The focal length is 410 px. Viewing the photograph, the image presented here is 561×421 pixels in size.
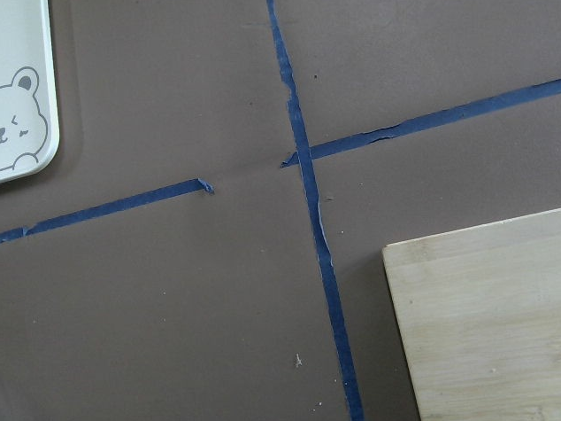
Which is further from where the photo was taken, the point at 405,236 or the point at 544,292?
the point at 405,236

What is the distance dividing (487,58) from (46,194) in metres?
0.39

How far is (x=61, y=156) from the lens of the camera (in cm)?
38.0

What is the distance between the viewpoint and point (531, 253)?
0.832 feet

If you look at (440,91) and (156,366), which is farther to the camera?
(156,366)

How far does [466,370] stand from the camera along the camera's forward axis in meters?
0.26

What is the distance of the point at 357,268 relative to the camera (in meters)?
0.29

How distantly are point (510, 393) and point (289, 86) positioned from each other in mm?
259

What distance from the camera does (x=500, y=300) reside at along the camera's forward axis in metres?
0.26

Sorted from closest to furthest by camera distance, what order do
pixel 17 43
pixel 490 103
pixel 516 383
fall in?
pixel 516 383, pixel 490 103, pixel 17 43

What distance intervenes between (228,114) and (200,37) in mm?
76

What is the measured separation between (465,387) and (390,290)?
7.3cm

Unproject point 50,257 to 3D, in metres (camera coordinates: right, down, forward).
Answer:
(-0.209, 0.043, 0.372)

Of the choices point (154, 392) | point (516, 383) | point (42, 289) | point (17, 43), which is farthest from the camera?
point (17, 43)

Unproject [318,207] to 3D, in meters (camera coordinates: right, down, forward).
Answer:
(0.028, -0.002, 0.307)

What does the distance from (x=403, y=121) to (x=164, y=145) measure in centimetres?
19.6

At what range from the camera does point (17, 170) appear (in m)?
0.39

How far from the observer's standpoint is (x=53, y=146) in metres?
0.37

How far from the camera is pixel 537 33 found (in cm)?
27.7

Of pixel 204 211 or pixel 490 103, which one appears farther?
pixel 204 211

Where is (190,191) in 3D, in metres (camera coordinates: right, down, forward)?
(-0.074, -0.016, 0.339)

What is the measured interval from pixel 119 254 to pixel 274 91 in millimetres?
190

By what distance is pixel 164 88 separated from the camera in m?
0.36
